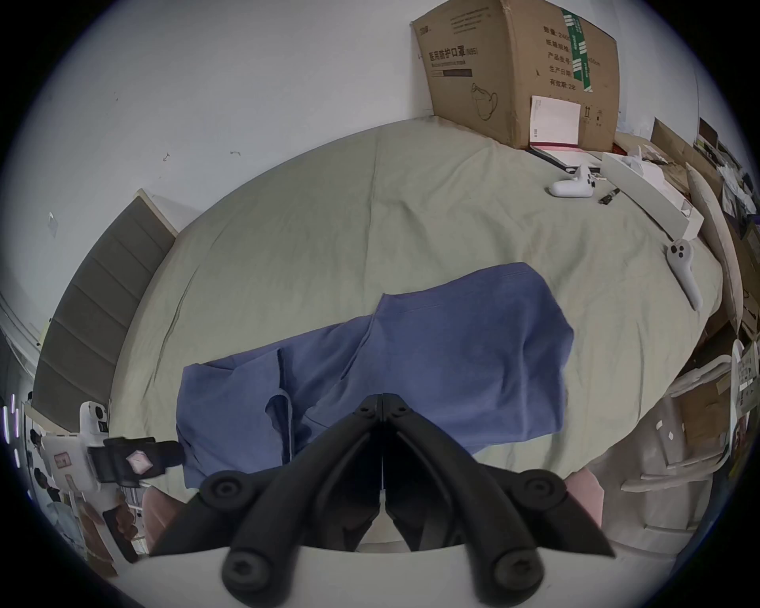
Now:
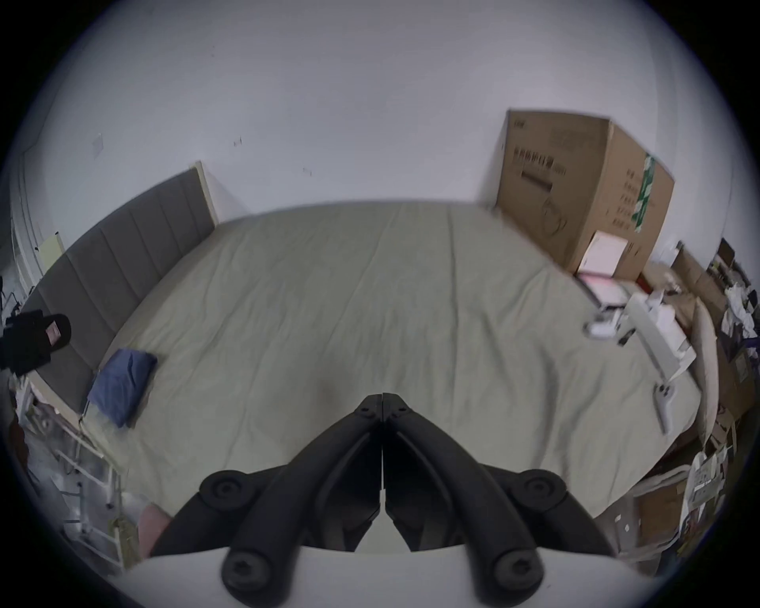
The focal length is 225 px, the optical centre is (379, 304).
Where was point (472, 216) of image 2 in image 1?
[404, 128]
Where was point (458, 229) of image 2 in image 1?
[385, 144]
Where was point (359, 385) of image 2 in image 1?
[270, 314]
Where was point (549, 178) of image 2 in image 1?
[466, 65]
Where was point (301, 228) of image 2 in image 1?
[239, 203]
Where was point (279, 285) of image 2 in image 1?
[216, 257]
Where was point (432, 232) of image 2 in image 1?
[357, 155]
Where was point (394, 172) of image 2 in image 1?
[315, 119]
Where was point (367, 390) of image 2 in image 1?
[276, 314]
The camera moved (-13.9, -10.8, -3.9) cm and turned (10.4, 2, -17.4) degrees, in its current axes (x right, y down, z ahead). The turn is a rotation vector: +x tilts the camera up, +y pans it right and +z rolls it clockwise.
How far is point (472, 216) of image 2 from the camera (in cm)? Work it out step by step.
Same point in image 1: (404, 128)
Lens distortion: too large to triangulate
Depth by eye ≈ 81.3 cm
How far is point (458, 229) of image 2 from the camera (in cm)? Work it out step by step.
Same point in image 1: (385, 144)
Lens distortion: too large to triangulate
Depth by eye ≈ 71.1 cm
